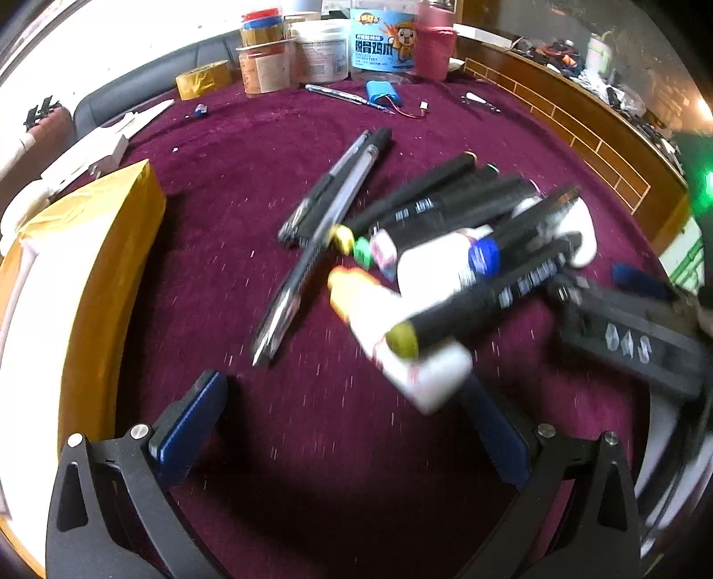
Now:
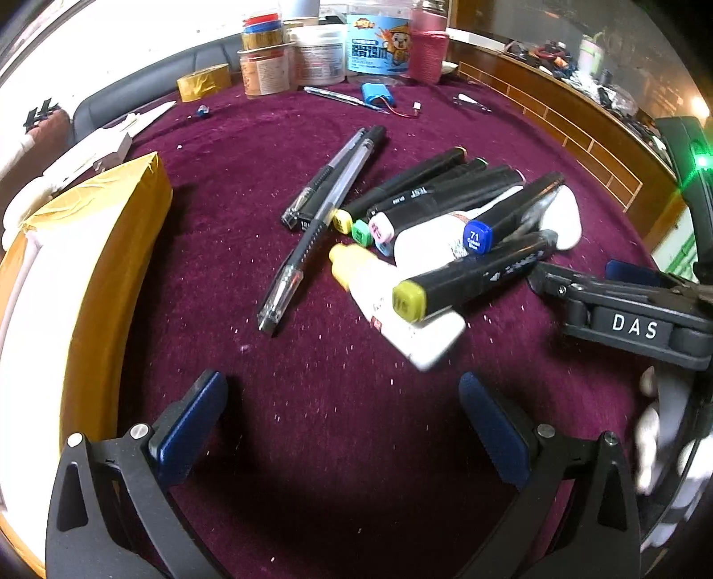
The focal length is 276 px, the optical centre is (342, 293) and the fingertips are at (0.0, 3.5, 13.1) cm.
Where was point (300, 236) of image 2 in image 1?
[298, 257]
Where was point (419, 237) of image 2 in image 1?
[424, 257]
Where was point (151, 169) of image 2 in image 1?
[141, 179]
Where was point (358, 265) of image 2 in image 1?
[357, 295]
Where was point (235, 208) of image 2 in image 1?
[230, 220]
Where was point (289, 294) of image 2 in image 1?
[285, 323]
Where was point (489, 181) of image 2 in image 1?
[501, 193]
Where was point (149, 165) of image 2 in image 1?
[139, 175]
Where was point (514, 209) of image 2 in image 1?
[525, 226]
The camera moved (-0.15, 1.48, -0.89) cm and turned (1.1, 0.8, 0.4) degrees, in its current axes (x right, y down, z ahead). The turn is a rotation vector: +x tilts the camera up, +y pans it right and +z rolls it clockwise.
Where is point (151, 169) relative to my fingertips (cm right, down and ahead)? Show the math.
Match in image 1: (141, 179)
Lens distortion: too large to triangulate
Depth by eye ~ 14.4 cm
Right of the camera ~ -13.4 cm
Down from the camera ~ -8.7 cm
Offset = (right, down, depth) - fingertips = (-13.4, -8.7, 14.4) - (0.0, 3.5, 13.1) = (-13.4, -12.2, 1.3) cm
Would closing now pinch that exact spot? no
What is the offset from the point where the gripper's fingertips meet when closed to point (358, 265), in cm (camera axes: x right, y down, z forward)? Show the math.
Match in image 1: (357, 295)
Lens distortion: small
With the camera's turn undone = (357, 295) rotated by (-1.1, -0.8, -0.4) degrees = (353, 300)
Shift in y = 300 - 265 = 35 px
Pixels from centre = 300 - 293 = 7 px
Depth = (focal length * move down - pixels from centre * move ahead) / shift = (276 * 1.48 - 7 * (-0.89)) / 35 = (408.48 - (-6.23)) / 35 = 414.71 / 35 = 11.8 cm
Right of the camera = (x - centre x) * depth / focal length = (358 - 342) * 11.8 / 276 = 0.7 cm
Down from the camera = (y - centre y) * depth / focal length = (265 - 293) * 11.8 / 276 = -1.2 cm
Offset = (right, down, depth) - fingertips = (0.7, -1.2, 11.8) - (0.0, 3.5, 13.1) = (0.7, -4.7, -1.3) cm
Would closing now pinch that exact spot? no
